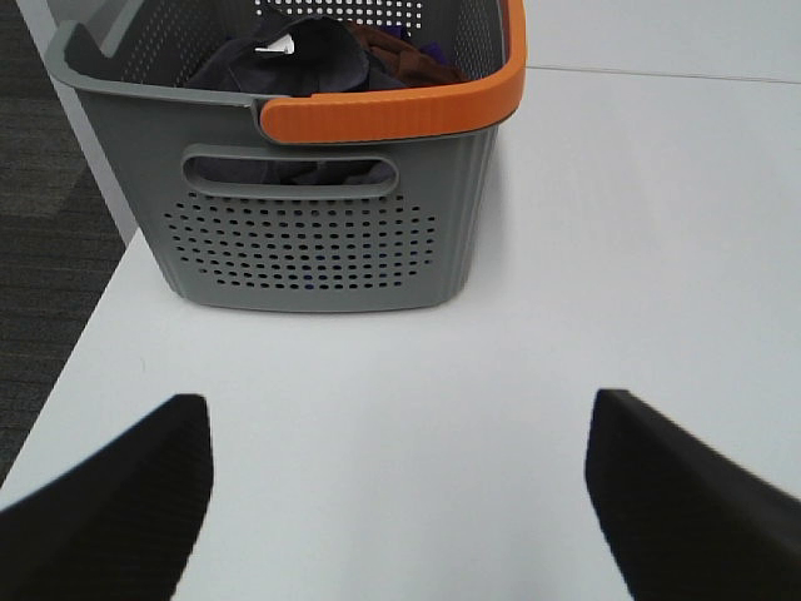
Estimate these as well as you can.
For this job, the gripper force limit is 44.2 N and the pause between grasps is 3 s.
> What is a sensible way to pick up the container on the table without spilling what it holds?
Grip it firmly by the rim or a handle and keep it level while lifting.
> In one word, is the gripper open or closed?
Open
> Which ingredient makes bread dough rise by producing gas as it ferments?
Yeast
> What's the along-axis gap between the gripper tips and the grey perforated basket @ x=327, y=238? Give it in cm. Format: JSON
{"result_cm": 27}
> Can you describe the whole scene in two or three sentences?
A grey plastic laundry-style basket with an orange handle sits near the far left part of a white tabletop, holding dark, brown and purple fabric items. The rest of the table is empty, and a dark striped floor shows at the left. Two dark gripper fingers reach in from the bottom corners.
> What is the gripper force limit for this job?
44.2 N
